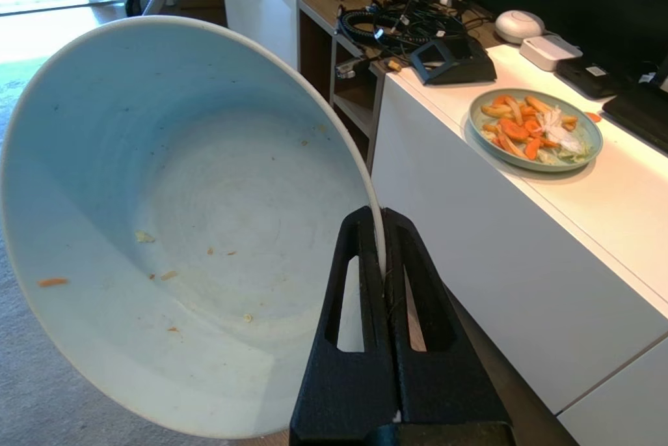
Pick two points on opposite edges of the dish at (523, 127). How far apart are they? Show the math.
Physical size ~ 19.7 cm
Edges: (469, 114), (601, 147)
Size in the image = sqrt((601 - 469)**2 + (147 - 114)**2) = 136 px
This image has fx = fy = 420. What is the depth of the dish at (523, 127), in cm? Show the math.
Depth = focal length * physical size / size in the image = 420 * 19.7 / 136 = 60.8 cm
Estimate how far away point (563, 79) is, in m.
0.78
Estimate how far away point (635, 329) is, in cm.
49.5
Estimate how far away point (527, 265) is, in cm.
61.3
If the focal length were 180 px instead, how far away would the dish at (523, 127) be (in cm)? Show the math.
Depth = focal length * physical size / size in the image = 180 * 19.7 / 136 = 26.1 cm
